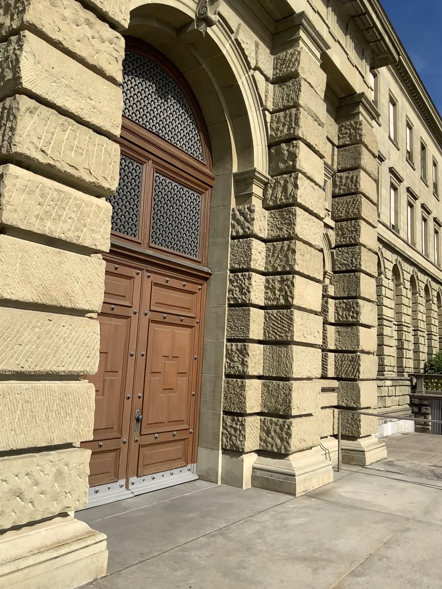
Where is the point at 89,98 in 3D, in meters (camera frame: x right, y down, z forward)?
(-1.06, -1.54, 3.98)

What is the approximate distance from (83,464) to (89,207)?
2.02 m

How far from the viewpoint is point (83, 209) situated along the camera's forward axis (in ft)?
12.8

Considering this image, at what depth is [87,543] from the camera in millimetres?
3660

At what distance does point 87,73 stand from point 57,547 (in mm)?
3643

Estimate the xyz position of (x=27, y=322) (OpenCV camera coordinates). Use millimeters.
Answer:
(-1373, 242, 3498)

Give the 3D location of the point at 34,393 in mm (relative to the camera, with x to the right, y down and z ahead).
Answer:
(-1329, 754, 3512)

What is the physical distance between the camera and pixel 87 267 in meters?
3.95

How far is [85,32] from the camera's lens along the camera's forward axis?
4051mm

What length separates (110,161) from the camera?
4066mm

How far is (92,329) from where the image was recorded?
156 inches

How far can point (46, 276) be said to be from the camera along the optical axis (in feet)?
11.9

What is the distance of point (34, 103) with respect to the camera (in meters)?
3.57

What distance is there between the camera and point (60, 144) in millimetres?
3725
